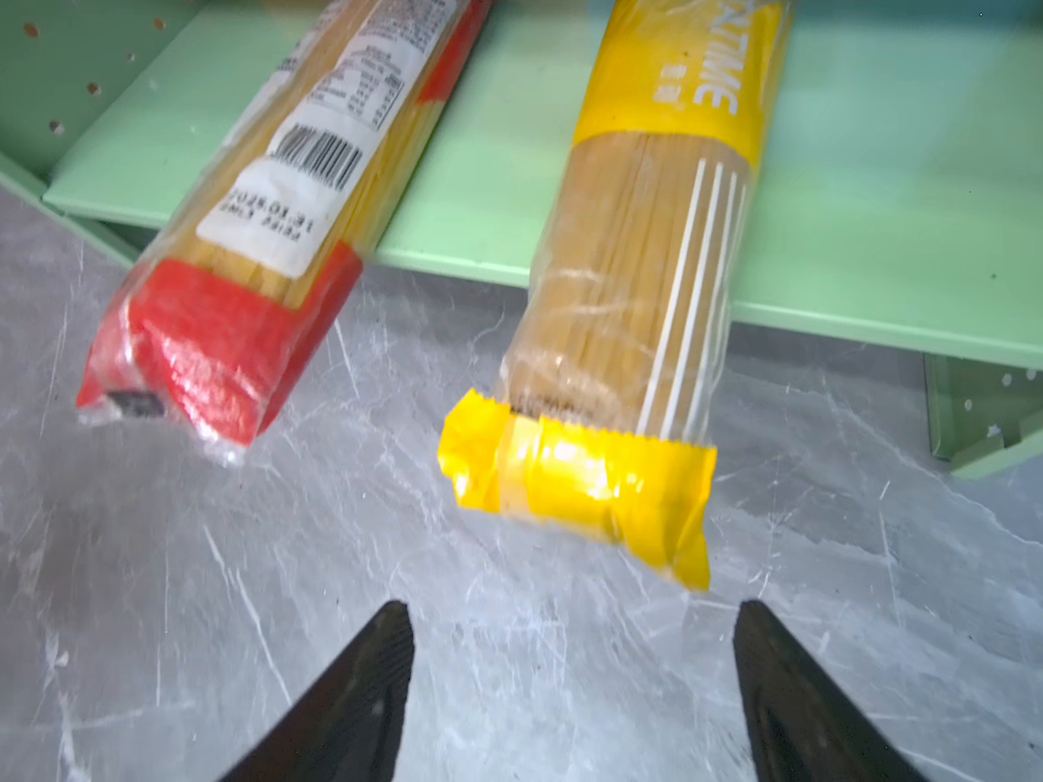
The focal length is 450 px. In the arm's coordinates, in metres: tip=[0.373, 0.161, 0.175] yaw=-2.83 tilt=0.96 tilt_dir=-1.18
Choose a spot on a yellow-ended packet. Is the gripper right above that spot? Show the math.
Yellow-ended packet: pixel (621, 324)
Going straight down, the gripper lands at: (611, 622)
Offset right in the picture ~ 0.014 m
Offset up in the picture ~ 0.065 m
Picture right, in the arm's axes = (cos(yaw), sin(yaw)) = (cos(-2.83), sin(-2.83)) = (-0.952, -0.307)
Picture up, in the arm's axes = (-sin(yaw), cos(yaw)) = (0.307, -0.952)
Move = offset right * picture right + offset up * picture up = 0.014 * (-0.952, -0.307) + 0.065 * (0.307, -0.952) = (0.007, -0.066) m
Goal = tip + move = (0.373, 0.161) + (0.007, -0.066) = (0.380, 0.095) m
Length of the move = sqrt(0.007**2 + (-0.066)**2) = 0.066 m
Lined up (within 0.02 m)? 0.066 >= 0.02, so no
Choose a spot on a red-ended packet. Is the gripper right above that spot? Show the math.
Red-ended packet: pixel (229, 324)
Going straight down, the gripper lands at: (611, 622)
Offset right in the picture ~ -0.113 m
Offset up in the picture ~ 0.082 m
Picture right, in the arm's axes = (cos(yaw), sin(yaw)) = (cos(-2.83), sin(-2.83)) = (-0.952, -0.307)
Picture up, in the arm's axes = (-sin(yaw), cos(yaw)) = (0.307, -0.952)
Move = offset right * picture right + offset up * picture up = -0.113 * (-0.952, -0.307) + 0.082 * (0.307, -0.952) = (0.133, -0.043) m
Goal = tip + move = (0.373, 0.161) + (0.133, -0.043) = (0.506, 0.118) m
Length of the move = sqrt(0.133**2 + (-0.043)**2) = 0.140 m
Lined up (within 0.02 m)? 0.140 >= 0.02, so no
